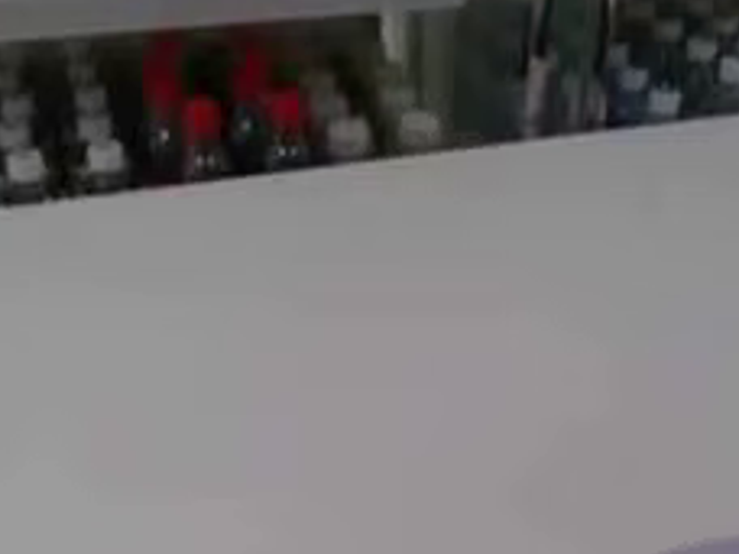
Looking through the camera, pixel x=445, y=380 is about 31 cm away.
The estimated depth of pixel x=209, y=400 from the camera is 30 cm.
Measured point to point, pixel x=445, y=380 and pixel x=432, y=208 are 11 cm apart.
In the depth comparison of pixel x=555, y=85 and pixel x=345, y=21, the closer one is pixel x=555, y=85.
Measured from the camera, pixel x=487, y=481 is 28 cm away.
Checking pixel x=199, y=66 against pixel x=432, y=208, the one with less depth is pixel x=432, y=208.
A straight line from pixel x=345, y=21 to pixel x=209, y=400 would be 90 cm long.
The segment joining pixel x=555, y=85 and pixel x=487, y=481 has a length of 69 cm.
